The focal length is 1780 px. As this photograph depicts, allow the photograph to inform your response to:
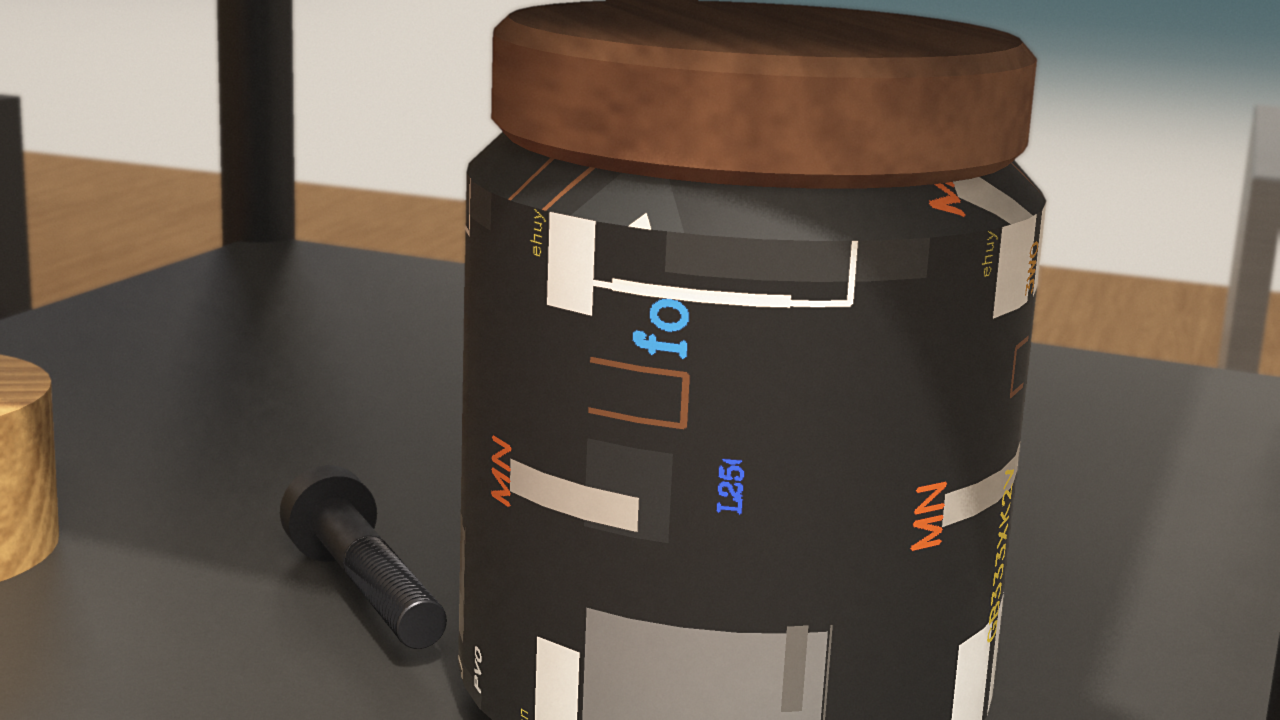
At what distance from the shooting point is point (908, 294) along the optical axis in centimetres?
20.6

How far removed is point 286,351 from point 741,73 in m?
0.239

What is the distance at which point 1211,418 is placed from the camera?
0.398 metres

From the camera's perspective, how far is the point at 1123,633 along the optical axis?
0.286 meters

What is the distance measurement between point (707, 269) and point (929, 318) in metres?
0.028

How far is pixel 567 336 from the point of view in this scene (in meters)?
0.212

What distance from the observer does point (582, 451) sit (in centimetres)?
21.4

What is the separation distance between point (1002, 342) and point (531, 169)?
0.202 ft

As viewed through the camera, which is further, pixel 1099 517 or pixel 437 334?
pixel 437 334

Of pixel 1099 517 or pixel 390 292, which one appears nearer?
pixel 1099 517

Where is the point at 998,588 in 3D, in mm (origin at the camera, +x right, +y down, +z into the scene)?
(48, 30, 237)

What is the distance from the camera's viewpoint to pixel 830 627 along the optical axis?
0.215m

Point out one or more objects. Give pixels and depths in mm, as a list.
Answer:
- bolt [344,532]: 284 mm

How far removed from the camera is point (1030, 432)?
1.255 feet

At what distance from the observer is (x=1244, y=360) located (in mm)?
2365

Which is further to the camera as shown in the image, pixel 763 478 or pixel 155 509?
pixel 155 509

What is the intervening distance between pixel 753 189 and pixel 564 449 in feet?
0.130

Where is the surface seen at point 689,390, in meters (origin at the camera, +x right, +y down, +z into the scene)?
(0.006, 0.004, 0.206)
